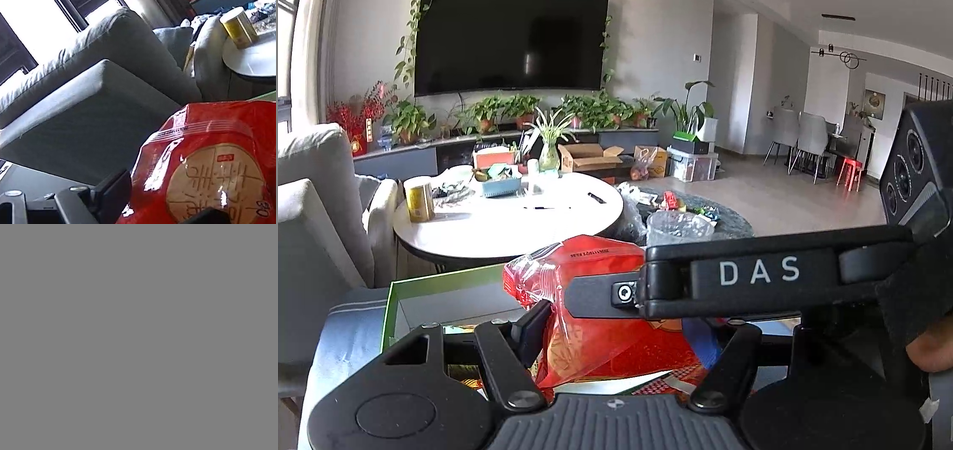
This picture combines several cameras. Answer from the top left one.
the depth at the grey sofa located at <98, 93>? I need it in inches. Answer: approx. 22.5 in
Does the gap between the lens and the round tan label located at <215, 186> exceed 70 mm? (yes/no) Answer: yes
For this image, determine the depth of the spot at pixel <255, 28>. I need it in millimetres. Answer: approx. 936 mm
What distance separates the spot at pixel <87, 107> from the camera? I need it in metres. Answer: approx. 0.612 m
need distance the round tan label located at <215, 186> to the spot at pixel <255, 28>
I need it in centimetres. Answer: approx. 94.4 cm
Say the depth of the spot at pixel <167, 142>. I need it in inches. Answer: approx. 6.0 in
